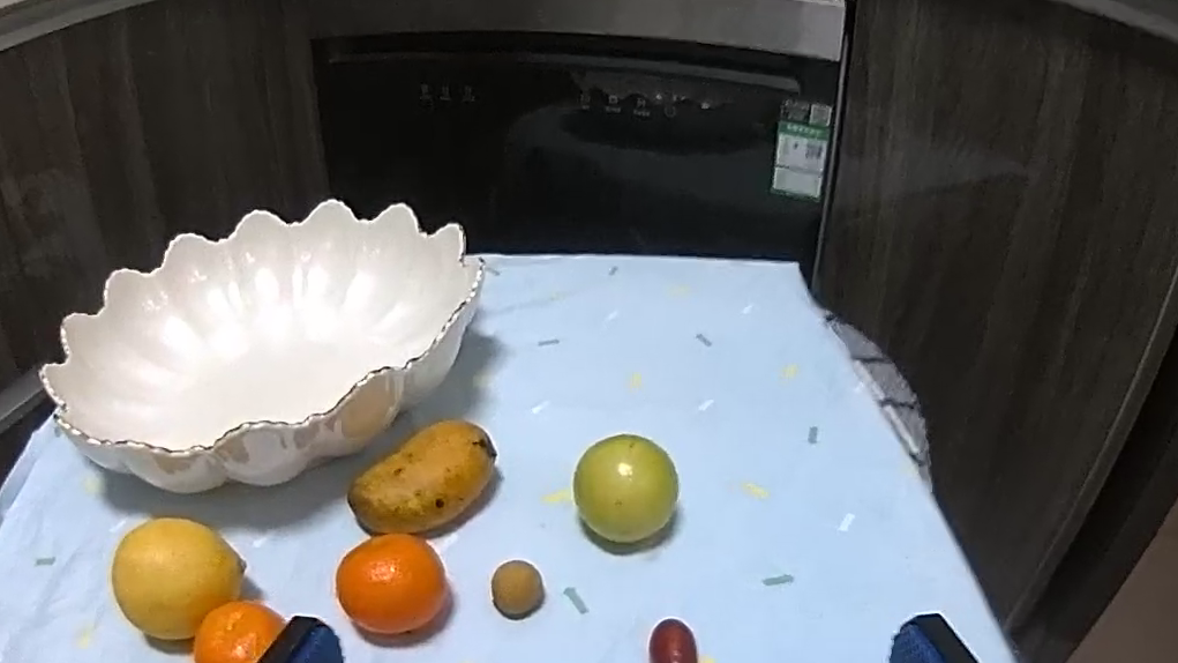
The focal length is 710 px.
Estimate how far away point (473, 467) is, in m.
0.333
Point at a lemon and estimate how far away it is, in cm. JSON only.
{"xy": [177, 579], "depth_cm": 25.0}
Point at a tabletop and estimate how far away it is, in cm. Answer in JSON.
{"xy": [720, 341], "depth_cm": 46.5}
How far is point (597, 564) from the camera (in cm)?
31.9
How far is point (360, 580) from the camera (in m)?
0.268
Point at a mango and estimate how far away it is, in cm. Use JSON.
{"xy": [422, 478], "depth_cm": 32.1}
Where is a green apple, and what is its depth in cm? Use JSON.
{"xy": [625, 488], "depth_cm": 30.7}
